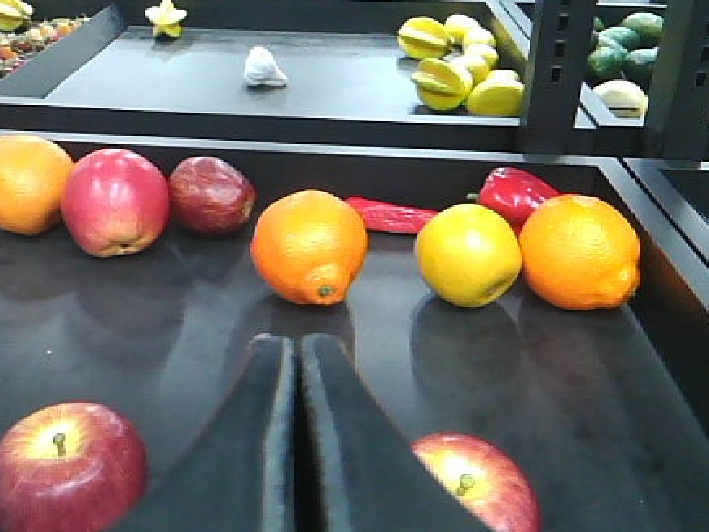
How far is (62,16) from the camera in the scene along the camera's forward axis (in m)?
1.46

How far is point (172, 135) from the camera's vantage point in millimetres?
870

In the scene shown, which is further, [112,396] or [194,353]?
[194,353]

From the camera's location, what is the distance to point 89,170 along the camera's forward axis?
2.198ft

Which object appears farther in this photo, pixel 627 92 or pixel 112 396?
pixel 627 92

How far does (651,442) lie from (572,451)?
0.05 meters

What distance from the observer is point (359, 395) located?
10.1 centimetres

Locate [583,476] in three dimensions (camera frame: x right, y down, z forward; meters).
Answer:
(0.136, 0.124, 0.504)

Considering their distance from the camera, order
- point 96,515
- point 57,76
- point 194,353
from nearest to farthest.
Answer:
point 96,515 < point 194,353 < point 57,76

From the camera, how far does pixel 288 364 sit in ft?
0.35

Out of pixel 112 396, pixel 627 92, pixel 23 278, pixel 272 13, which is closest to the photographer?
pixel 112 396

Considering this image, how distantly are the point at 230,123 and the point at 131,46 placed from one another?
605mm

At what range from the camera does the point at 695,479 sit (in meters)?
0.51

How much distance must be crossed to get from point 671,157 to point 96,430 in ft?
2.02

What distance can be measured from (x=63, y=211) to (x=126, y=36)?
33.14 inches

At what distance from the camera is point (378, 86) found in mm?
1199

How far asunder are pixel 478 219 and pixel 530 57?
243 mm

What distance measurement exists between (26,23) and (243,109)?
60.5 centimetres

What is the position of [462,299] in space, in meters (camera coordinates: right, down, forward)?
(0.084, 0.026, 0.638)

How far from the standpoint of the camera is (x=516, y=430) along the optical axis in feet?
1.76

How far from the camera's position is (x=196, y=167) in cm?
72.3

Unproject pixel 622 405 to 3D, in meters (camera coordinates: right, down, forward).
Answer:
(0.179, 0.092, 0.566)

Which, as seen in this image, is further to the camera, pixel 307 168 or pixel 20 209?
pixel 307 168
